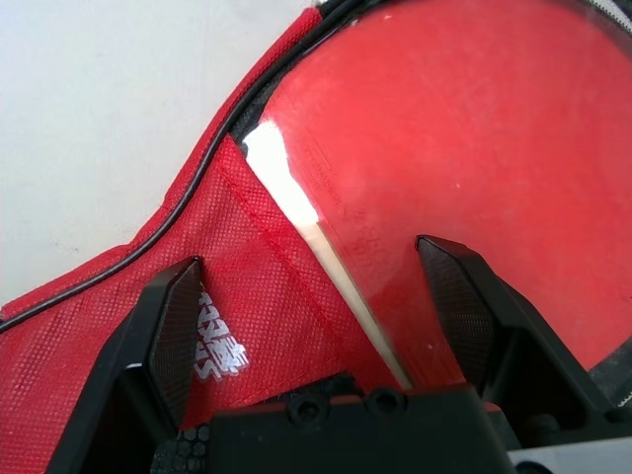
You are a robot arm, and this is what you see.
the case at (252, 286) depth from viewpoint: 14.1cm.
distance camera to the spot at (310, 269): 14.3cm.
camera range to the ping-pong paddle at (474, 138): 15.2cm.
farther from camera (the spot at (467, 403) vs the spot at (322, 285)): The spot at (322, 285).
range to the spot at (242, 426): 6.2cm.
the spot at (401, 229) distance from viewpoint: 14.9cm.
